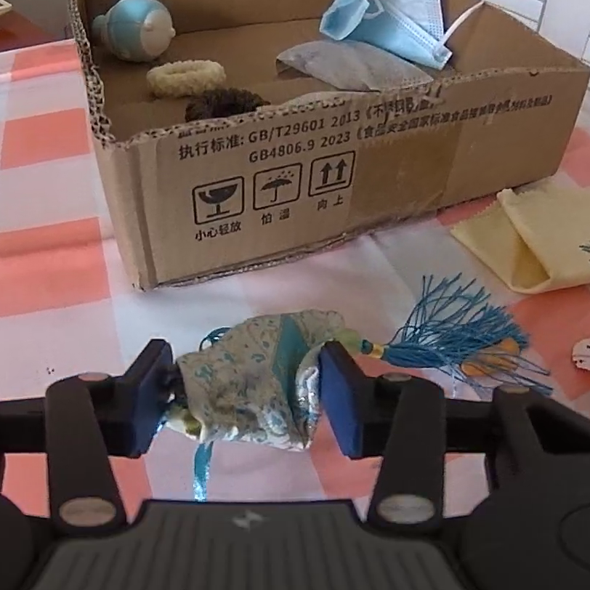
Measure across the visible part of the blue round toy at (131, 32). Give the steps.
Physical size ≈ 4.8 cm
Edges: (108, 51), (166, 7)
Apparent size = √((166 - 108)² + (51 - 7)²) = 73 px
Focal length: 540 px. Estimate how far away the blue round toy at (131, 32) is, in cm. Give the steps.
Depth = focal length · physical size / apparent size = 540 · 4.8 / 73 = 35.5 cm
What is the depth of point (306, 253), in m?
0.248
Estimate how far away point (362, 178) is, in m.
0.228
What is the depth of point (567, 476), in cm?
6.0
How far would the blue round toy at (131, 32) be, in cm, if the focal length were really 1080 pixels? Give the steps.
Depth = focal length · physical size / apparent size = 1080 · 4.8 / 73 = 71.0 cm
